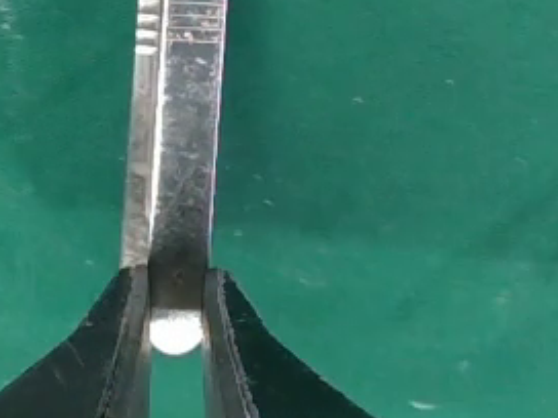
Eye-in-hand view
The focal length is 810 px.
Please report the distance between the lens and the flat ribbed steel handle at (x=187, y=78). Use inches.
5.3

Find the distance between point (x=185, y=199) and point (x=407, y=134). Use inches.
1.7

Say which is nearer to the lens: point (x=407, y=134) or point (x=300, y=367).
point (x=300, y=367)

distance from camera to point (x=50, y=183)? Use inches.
6.2

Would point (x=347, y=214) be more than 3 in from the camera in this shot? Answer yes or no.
yes

